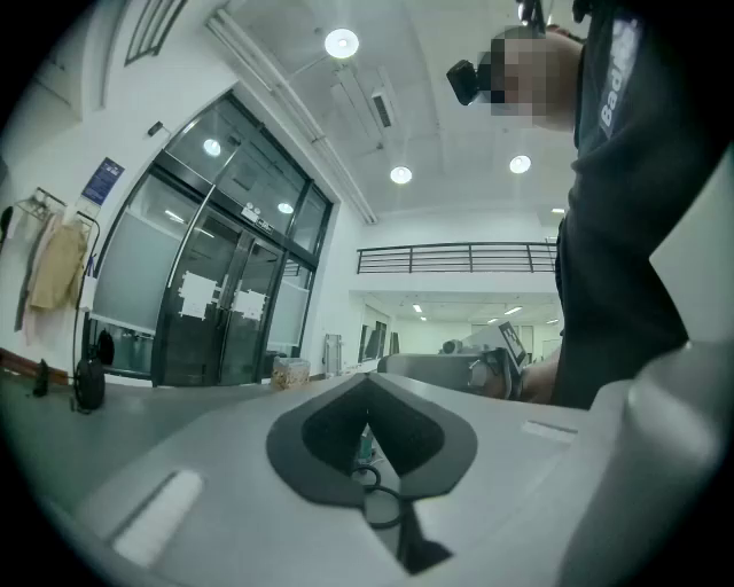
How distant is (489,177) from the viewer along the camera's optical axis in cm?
326.3

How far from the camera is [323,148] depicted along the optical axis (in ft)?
10.71

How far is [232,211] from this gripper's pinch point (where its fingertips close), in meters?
3.12

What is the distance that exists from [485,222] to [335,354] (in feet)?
15.82

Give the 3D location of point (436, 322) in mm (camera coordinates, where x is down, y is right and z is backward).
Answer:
(1332, 2950, -7069)

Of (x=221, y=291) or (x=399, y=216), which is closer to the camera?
(x=221, y=291)

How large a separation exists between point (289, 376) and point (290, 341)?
2.839 feet

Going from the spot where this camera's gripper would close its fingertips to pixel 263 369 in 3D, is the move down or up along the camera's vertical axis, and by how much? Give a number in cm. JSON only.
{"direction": "down", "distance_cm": 130.6}

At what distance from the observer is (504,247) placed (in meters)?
3.20

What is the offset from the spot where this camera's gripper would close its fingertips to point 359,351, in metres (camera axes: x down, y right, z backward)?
(1.791, -0.255, -5.055)

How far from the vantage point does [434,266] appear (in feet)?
12.62

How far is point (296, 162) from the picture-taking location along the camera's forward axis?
330.3 cm

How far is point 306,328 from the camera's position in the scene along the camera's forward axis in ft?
11.57

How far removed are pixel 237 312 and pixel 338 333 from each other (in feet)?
7.96

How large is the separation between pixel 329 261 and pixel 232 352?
2705 millimetres

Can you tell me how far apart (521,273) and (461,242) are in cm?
146.8

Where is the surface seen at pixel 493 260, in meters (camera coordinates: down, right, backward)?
(-0.675, 2.742, -3.253)

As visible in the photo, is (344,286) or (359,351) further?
(359,351)

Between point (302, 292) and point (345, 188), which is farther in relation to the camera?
point (345, 188)

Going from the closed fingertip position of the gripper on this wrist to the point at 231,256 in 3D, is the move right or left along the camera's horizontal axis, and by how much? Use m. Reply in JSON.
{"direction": "left", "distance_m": 2.057}

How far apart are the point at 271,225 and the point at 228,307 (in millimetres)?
1581

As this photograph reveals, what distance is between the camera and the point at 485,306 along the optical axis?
3.94 metres

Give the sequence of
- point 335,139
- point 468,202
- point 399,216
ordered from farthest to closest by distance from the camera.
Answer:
point 399,216, point 468,202, point 335,139

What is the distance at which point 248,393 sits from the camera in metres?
2.02

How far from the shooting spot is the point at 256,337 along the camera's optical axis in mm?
2564

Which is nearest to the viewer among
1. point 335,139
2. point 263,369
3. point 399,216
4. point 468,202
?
point 263,369

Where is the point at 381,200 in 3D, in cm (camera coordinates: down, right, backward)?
(-287.2, 43.0, -502.7)
